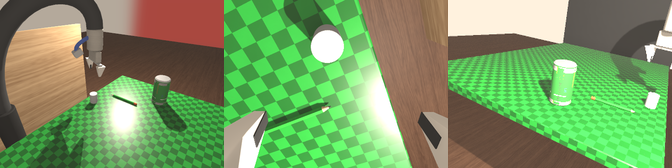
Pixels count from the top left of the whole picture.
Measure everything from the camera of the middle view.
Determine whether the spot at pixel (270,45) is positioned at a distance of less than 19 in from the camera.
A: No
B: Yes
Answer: B
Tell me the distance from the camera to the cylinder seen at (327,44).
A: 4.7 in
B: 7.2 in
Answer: B
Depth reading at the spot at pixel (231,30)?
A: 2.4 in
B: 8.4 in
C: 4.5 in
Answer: B
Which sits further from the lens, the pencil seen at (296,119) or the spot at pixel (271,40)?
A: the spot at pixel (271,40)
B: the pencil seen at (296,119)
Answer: B
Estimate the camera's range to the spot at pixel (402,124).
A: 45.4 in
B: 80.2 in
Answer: A
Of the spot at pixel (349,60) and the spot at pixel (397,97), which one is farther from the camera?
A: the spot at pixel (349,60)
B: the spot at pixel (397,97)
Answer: B
